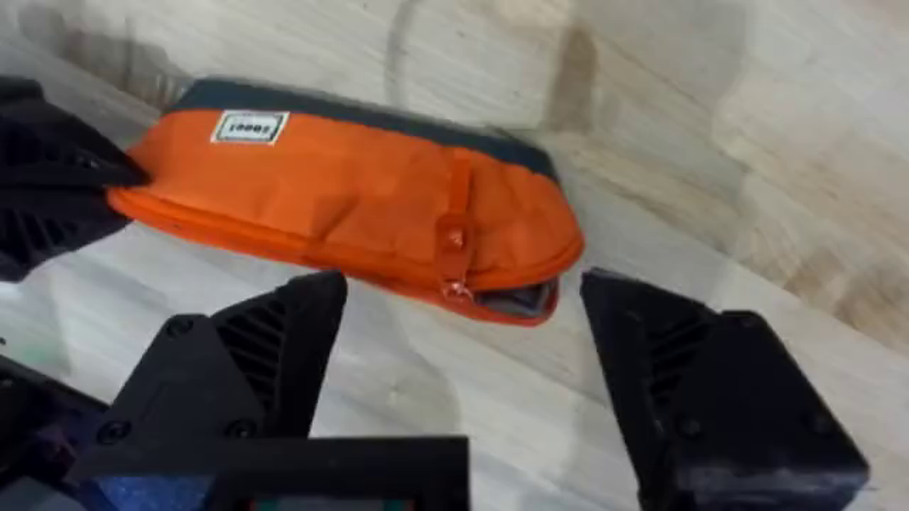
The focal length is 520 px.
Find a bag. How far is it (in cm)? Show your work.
Position in the image: (307, 179)
Opposite edges: (149, 133), (580, 252)
Size in pixels = sqrt((580 - 149)**2 + (252 - 133)**2) = 447 px
True size ~ 22.3 cm
Depth = focal length * true size / size in pixels = 520 * 22.3 / 447 = 25.9 cm
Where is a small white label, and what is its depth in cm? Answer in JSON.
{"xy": [247, 127], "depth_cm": 25.8}
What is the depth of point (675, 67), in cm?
25.6
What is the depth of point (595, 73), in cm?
26.3
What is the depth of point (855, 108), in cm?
25.2
